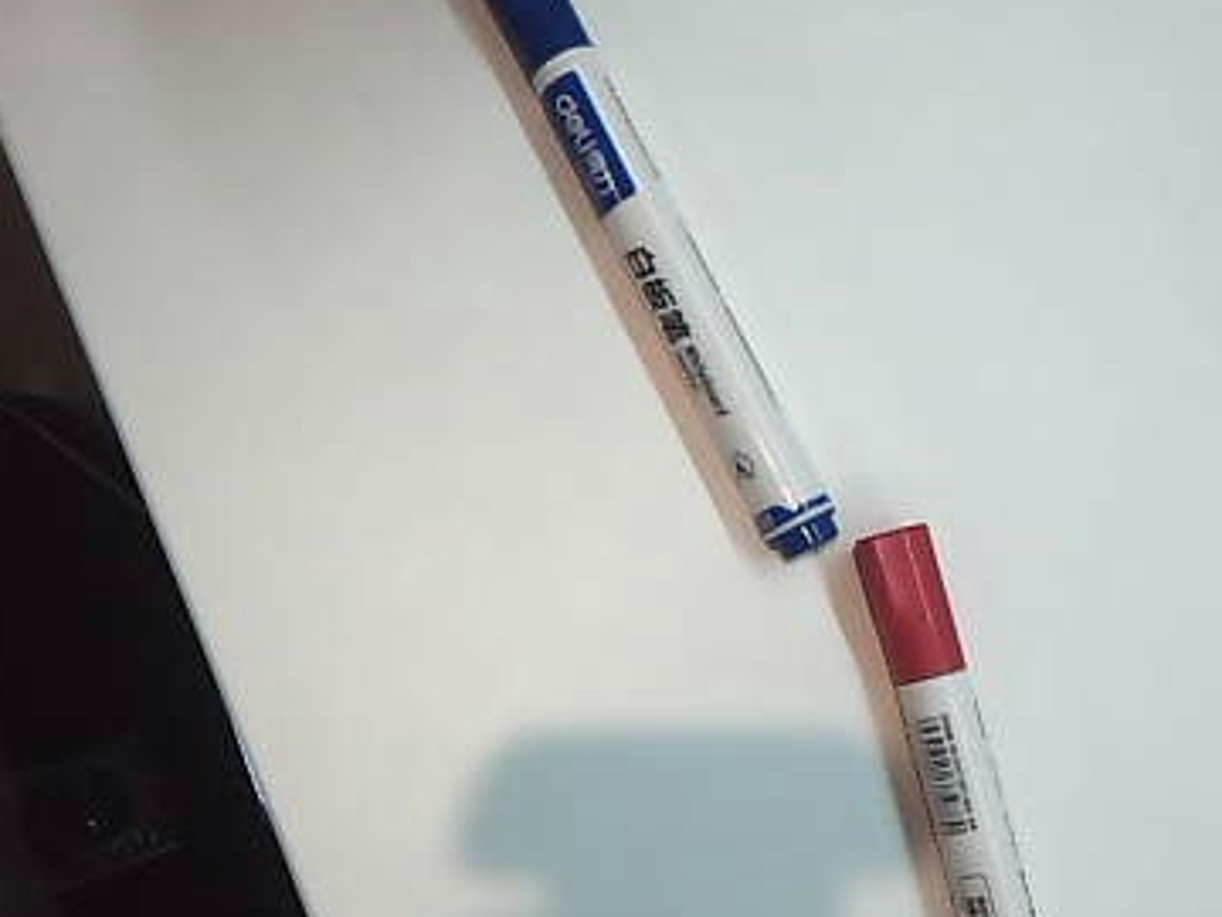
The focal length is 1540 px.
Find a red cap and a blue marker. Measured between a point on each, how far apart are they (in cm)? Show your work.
Red cap: at (894, 562), depth: about 31.3 cm
Blue marker: at (782, 494), depth: about 31.2 cm
Offset across the image: about 2.7 cm
Depth offset = 31.3 - 31.2 = 0.1 cm
Straight-line distance = sqrt(offset across the image^2 + depth offset^2) = sqrt(2.7^2 + 0.1^2) = 2.7 cm
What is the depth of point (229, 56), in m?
0.326
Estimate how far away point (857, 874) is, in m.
0.320
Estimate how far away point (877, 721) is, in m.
0.324
